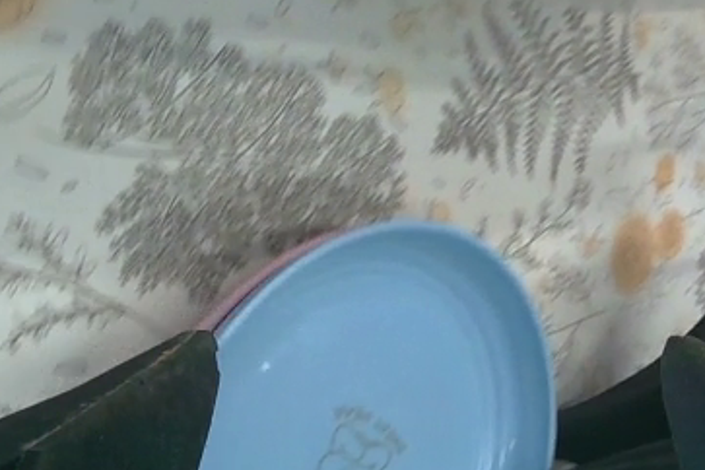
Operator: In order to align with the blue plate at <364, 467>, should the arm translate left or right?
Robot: The blue plate at <364, 467> is positioned to the gripper's left.
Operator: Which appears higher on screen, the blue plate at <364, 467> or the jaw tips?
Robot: In the frame, the jaw tips appear higher than the blue plate at <364, 467>.
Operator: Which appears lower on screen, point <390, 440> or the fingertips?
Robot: In the image, point <390, 440> appears lower than the fingertips.
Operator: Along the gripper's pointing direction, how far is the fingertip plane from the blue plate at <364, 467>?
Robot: The forward distance from the fingertips along the gripper's pointing direction to the blue plate at <364, 467> is 4.2 cm.
